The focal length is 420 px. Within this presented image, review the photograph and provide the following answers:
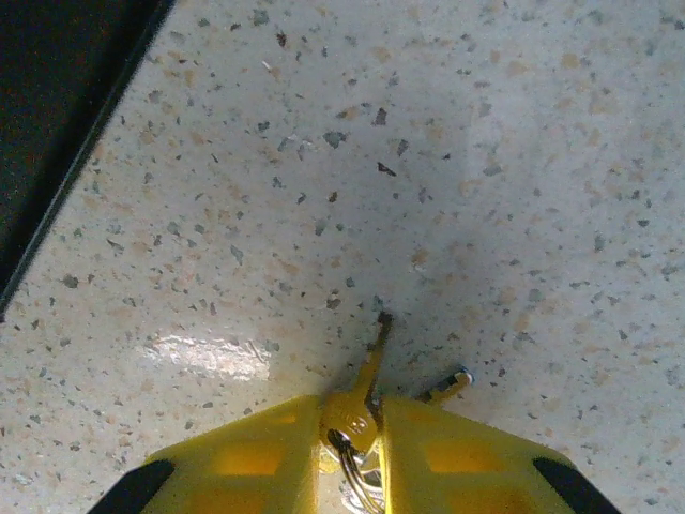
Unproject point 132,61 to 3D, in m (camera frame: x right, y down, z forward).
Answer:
(-0.043, -0.041, 0.084)

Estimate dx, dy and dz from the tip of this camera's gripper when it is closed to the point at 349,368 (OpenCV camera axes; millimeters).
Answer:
(0, -10, 4)

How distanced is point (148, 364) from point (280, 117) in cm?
6.7

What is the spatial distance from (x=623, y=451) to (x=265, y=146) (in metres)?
0.104

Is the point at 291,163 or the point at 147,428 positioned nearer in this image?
the point at 291,163

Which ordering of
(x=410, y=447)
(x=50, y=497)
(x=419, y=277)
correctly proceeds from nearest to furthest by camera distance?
(x=410, y=447)
(x=419, y=277)
(x=50, y=497)

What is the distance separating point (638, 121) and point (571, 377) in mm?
54

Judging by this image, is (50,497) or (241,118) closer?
(241,118)

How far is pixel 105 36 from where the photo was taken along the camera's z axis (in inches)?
3.27

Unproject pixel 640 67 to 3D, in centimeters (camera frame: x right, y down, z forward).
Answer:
(5.4, -3.5, 7.6)

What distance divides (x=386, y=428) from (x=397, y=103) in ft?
0.204

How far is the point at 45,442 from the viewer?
112 mm

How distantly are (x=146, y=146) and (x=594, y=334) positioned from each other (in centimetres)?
10.4

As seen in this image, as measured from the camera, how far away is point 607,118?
0.078 meters

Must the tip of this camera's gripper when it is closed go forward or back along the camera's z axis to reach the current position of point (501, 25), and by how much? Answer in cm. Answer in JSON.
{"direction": "back", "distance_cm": 1.7}

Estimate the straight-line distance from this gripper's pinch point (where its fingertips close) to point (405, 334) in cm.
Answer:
2.2

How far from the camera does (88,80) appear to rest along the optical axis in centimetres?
8.5

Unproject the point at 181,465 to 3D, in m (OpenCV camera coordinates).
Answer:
(-0.025, 0.031, 0.063)

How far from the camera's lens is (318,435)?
87 millimetres

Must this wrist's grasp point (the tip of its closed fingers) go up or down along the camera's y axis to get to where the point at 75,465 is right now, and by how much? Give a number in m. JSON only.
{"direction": "down", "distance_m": 0.021}

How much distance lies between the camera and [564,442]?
3.76 inches

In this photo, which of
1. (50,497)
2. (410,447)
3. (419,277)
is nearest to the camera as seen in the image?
(410,447)

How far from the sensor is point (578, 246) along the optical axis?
3.33 inches

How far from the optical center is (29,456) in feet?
0.372

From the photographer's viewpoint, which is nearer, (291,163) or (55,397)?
(291,163)

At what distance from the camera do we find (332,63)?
81mm

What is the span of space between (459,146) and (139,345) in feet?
0.283
